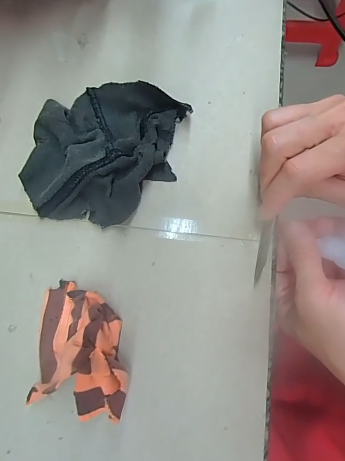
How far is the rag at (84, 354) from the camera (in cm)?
19.5
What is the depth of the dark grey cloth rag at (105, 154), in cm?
23.1
